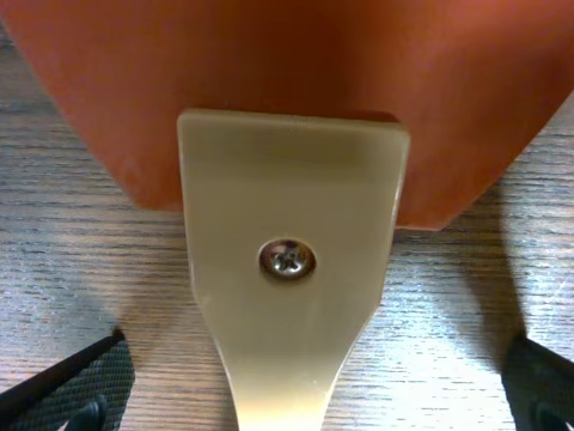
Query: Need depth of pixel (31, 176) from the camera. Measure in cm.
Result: 8.2 cm
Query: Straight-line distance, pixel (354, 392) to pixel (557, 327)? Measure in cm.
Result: 5.3 cm
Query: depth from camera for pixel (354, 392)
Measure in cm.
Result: 10.2 cm
